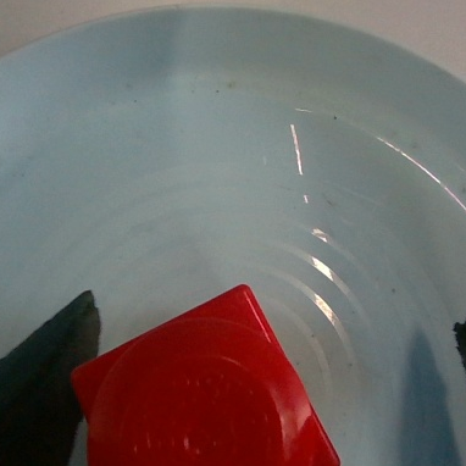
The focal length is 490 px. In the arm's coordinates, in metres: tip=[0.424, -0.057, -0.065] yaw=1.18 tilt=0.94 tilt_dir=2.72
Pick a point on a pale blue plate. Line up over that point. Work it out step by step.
Pale blue plate: pixel (81, 139)
Spot straight below the gripper: (268, 318)
Offset right in the picture ≈ -0.049 m
Offset up in the picture ≈ 0.045 m
Picture right, in the arm's axes = (cos(yaw), sin(yaw)) = (cos(1.18), sin(1.18)) = (0.381, 0.925)
Picture up, in the arm's axes = (-sin(yaw), cos(yaw)) = (-0.925, 0.381)
Move = offset right × picture right + offset up × picture up = -0.049 × (0.381, 0.925) + 0.045 × (-0.925, 0.381) = (-0.060, -0.028) m
Target = tip + move = (0.424, -0.057) + (-0.060, -0.028) = (0.364, -0.085) m
Length of the move = √((-0.060)² + (-0.028)²) = 0.066 m
Lined up to begin with (within 0.02 m)? 0.066 ≥ 0.02, so no
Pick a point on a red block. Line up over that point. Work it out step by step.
Red block: pixel (203, 389)
Spot straight below the gripper: (268, 318)
Offset right in the picture ≈ -0.014 m
Offset up in the picture ≈ -0.016 m
Picture right, in the arm's axes = (cos(yaw), sin(yaw)) = (cos(1.18), sin(1.18)) = (0.381, 0.925)
Picture up, in the arm's axes = (-sin(yaw), cos(yaw)) = (-0.925, 0.381)
Move = offset right × picture right + offset up × picture up = -0.014 × (0.381, 0.925) + (-0.016) × (-0.925, 0.381) = (0.009, -0.019) m
Target = tip + move = (0.424, -0.057) + (0.009, -0.019) = (0.433, -0.076) m
Length of the move = √(0.009² + (-0.019)²) = 0.021 m
Lined up to begin with (within 0.02 m)? 0.021 ≥ 0.02, so no
